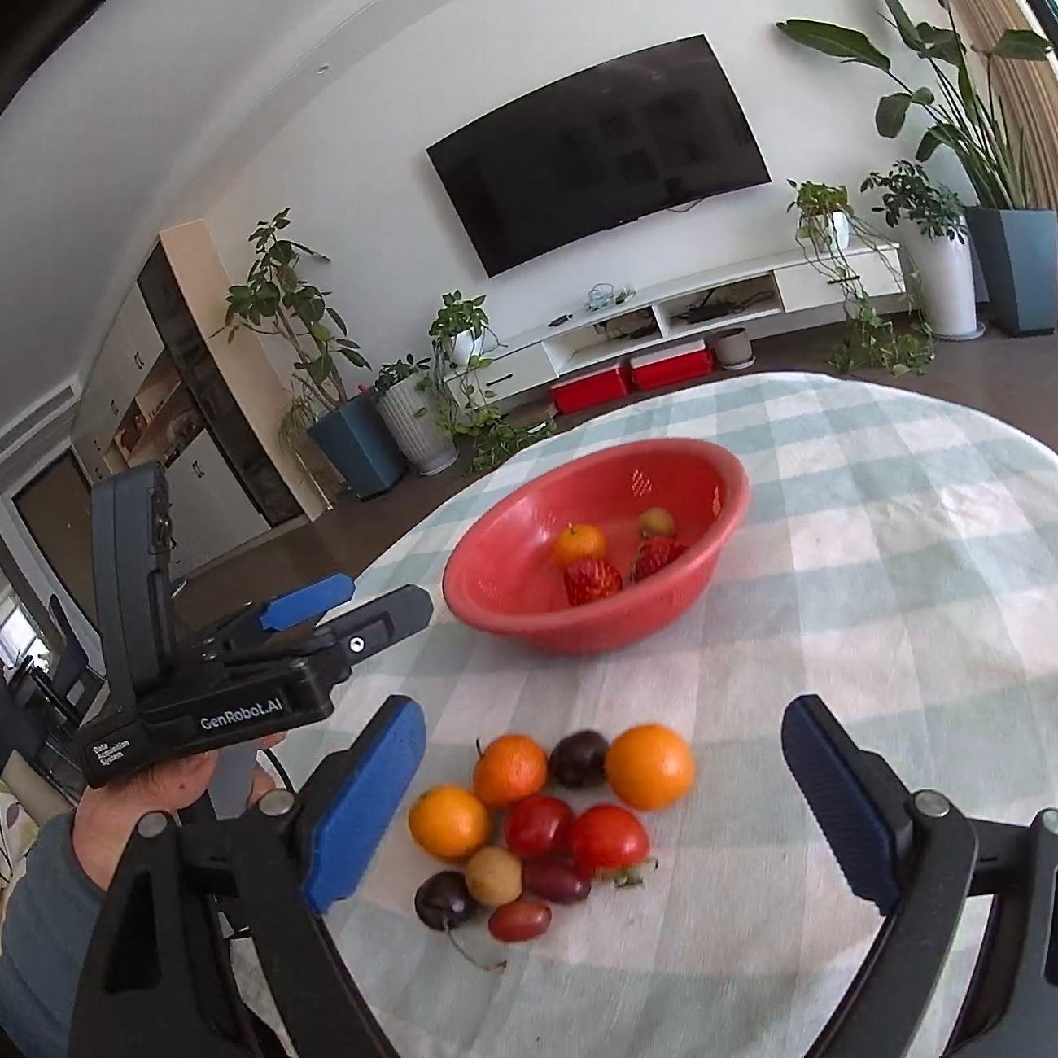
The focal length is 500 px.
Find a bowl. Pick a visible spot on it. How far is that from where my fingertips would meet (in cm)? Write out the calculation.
Where the fingertips would meet: at (605, 702), depth: about 12.9 cm
Bowl: at (469, 587), depth: about 30.0 cm
Ahead = object depth - fingertip depth = 30.0 - 12.9 = 17.1 cm
Right of the fingertips: about -8.2 cm
Down from the fingertips: about -2.3 cm
Straight-line distance = sqrt(ahead^2 + right^2 + down^2) = sqrt(17.1^2 + (-8.2)^2 + (-2.3)^2) = 19.1 cm
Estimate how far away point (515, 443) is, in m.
2.101
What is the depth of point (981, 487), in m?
0.253
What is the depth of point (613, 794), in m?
0.204
